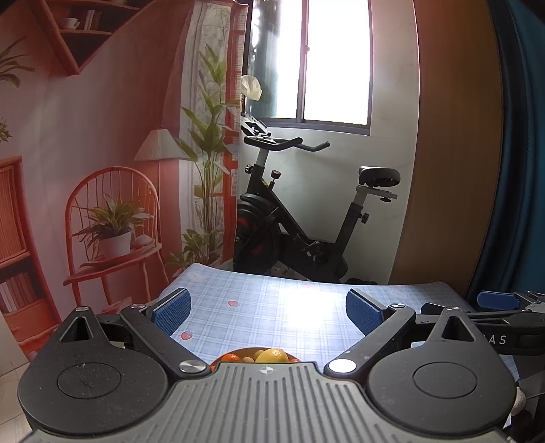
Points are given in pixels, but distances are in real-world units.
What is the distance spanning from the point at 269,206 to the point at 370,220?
592mm

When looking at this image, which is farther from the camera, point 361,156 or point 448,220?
point 361,156

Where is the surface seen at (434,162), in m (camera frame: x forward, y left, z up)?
(0.671, -0.539, 0.224)

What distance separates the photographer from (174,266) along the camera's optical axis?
110.1 cm

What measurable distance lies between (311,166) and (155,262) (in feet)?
3.413

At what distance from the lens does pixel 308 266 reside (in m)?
1.363

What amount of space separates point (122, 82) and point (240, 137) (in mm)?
692

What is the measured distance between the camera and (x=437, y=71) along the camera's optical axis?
56.6 cm

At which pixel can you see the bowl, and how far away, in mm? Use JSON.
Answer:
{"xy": [245, 352], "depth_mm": 434}

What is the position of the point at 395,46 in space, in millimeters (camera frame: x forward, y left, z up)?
(1061, -758, 1093)

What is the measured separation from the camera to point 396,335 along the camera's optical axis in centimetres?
7.4

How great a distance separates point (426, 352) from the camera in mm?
58

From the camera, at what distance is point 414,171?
71.4cm

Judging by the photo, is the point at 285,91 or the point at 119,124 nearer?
the point at 119,124

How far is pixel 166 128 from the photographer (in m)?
0.883

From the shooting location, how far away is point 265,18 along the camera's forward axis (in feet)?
4.765

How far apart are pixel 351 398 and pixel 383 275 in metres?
1.573

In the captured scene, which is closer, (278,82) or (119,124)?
(119,124)
